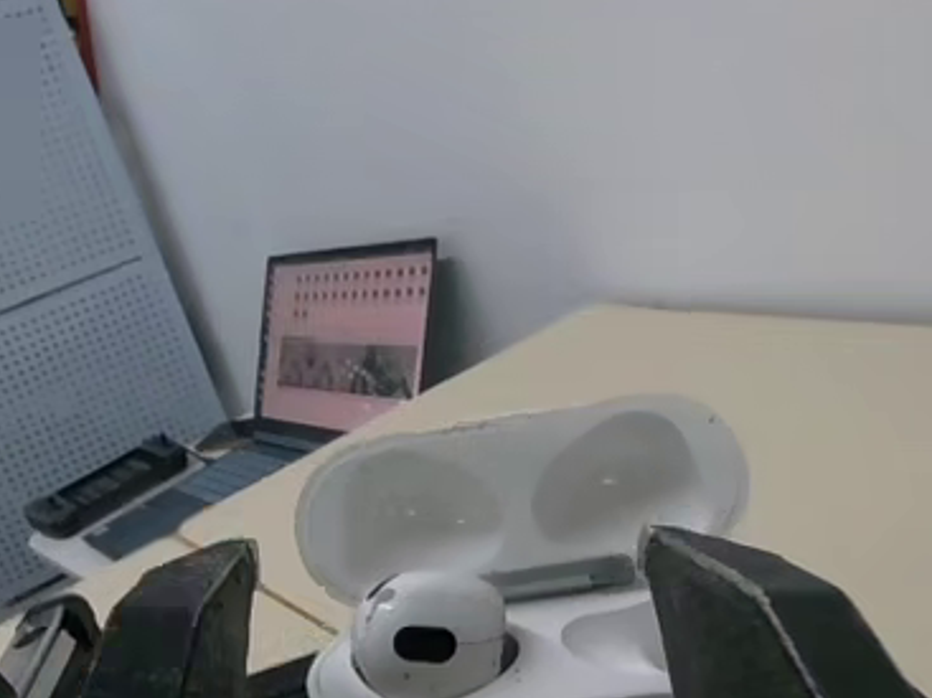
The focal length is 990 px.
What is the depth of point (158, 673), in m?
0.07
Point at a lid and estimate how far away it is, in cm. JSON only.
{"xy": [521, 491], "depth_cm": 12.0}
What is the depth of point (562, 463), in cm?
11.9
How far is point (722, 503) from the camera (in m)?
0.11
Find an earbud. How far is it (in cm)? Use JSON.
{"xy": [430, 628], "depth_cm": 10.8}
